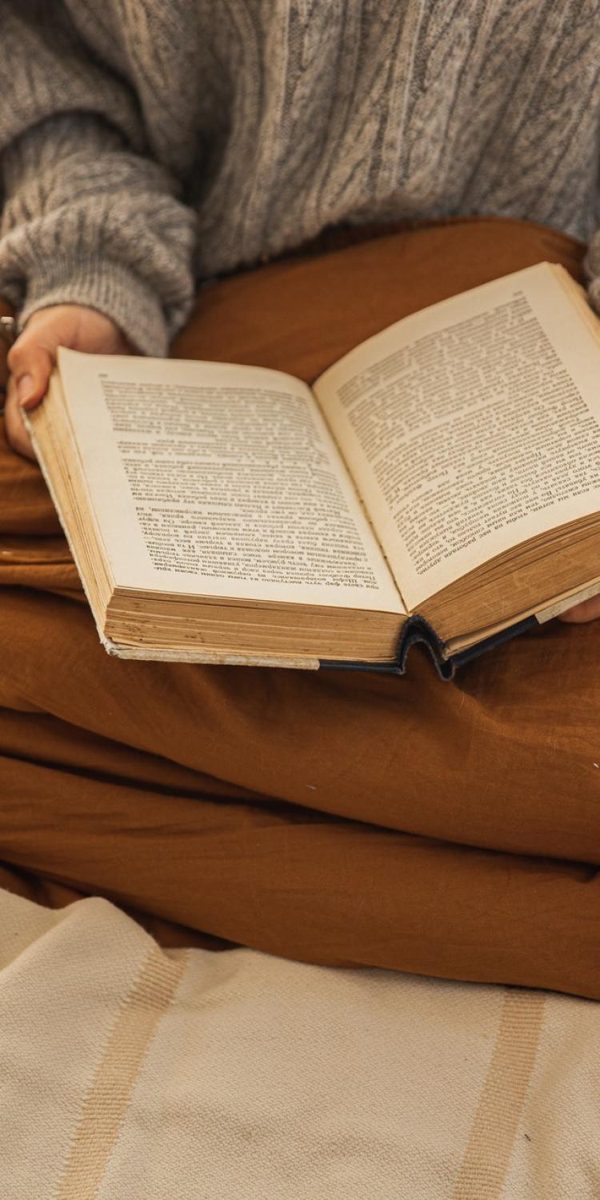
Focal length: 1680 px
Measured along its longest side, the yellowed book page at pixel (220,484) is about 0.195 m.
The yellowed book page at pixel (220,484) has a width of 0.121 m.
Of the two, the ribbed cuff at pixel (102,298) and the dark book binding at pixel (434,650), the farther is the ribbed cuff.
